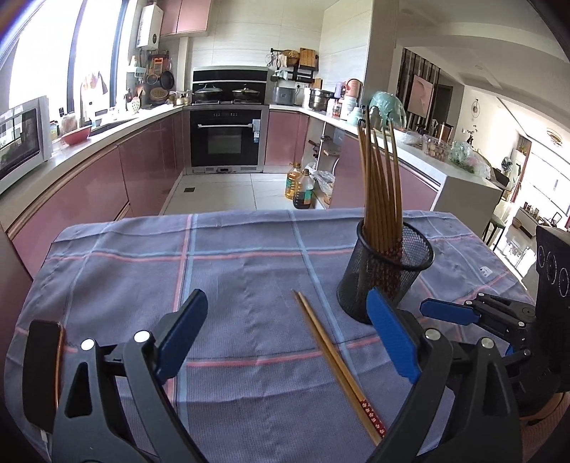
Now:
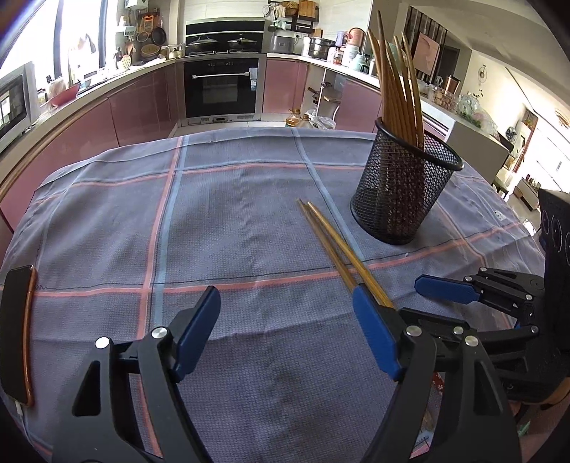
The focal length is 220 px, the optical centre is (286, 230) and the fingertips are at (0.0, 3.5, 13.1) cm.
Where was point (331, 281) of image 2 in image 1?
[315, 359]
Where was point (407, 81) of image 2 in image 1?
[390, 174]
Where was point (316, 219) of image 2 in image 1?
[306, 310]
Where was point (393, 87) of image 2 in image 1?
[376, 185]
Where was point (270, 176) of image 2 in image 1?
[269, 266]
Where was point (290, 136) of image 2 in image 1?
[288, 220]
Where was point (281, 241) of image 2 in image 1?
[278, 327]
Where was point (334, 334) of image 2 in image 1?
[315, 398]
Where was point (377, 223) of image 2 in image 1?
[357, 309]
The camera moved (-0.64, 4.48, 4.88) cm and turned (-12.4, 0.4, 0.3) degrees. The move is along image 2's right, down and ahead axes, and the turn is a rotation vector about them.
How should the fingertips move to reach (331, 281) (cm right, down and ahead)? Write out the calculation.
Match in image 1: (315, 359)
Lens distortion: too large to triangulate
Depth ≈ 16.3 cm
Right of the camera = (x − centre x) × depth / focal length = (331 − 286) × 16.3 / 220 = 3.3 cm
Down from the camera = (y − centre y) × depth / focal length = (281 − 230) × 16.3 / 220 = 3.8 cm
Offset = (right, down, depth) − fingertips = (3.3, 3.8, 16.3) − (0.0, 3.5, 13.1) = (3.3, 0.3, 3.2) cm
Between the fingers? no
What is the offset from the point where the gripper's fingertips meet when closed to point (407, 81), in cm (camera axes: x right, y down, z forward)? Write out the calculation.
Match in image 1: (390, 174)
Lens distortion: too large to triangulate
Depth ≈ 16.0 cm
Right of the camera ≈ 12.3 cm
Down from the camera ≈ -15.2 cm
Offset = (right, down, depth) − fingertips = (12.3, -15.2, 16.0) − (0.0, 3.5, 13.1) = (12.3, -18.7, 2.9) cm
Between the fingers? no
